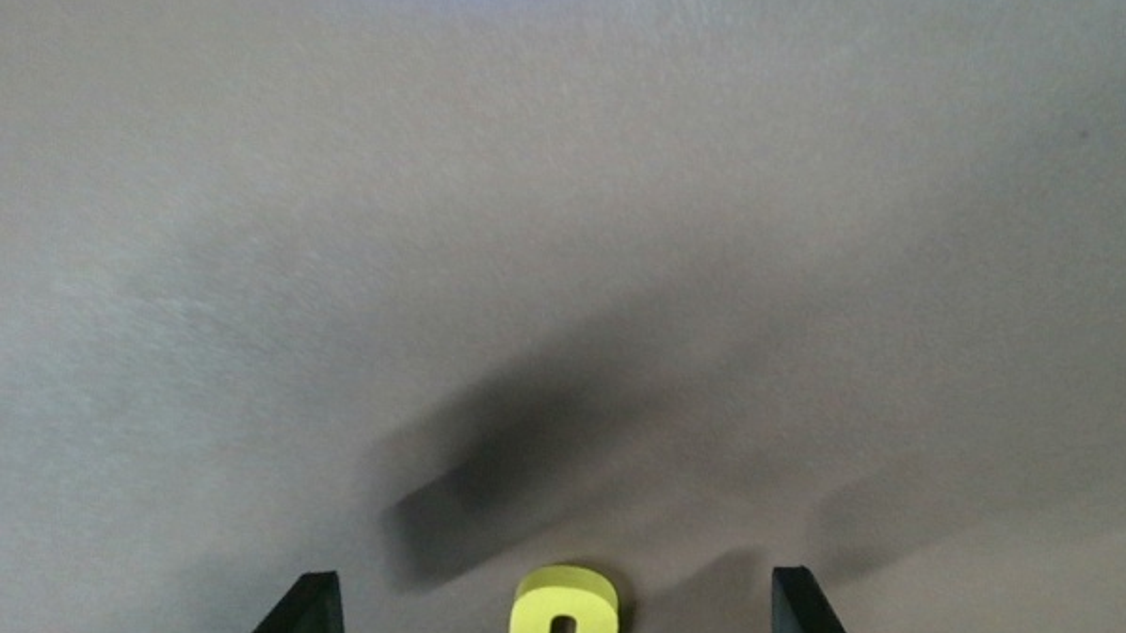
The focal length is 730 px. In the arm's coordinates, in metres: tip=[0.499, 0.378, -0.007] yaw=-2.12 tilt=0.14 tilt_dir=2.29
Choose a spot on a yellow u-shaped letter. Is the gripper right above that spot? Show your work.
Yellow u-shaped letter: at (563, 600)
Going straight down, the gripper lands at: (558, 579)
Gap right in the picture ≈ 0.002 m
Gap up in the picture ≈ 0.000 m
Picture right, in the arm's axes = (cos(yaw), sin(yaw)) = (cos(-2.12), sin(-2.12)) = (-0.522, -0.853)
Picture up, in the arm's axes = (-sin(yaw), cos(yaw)) = (0.853, -0.522)
Move = gap right × picture right + gap up × picture up = 0.002 × (-0.522, -0.853) + 0.000 × (0.853, -0.522) = (-0.001, -0.002) m
Target = tip + move = (0.499, 0.378) + (-0.001, -0.002) = (0.498, 0.376) m
Distance to move = √((-0.001)² + (-0.002)²) = 0.002 m
Lined up (within 0.02 m)? 0.002 < 0.02, so yes
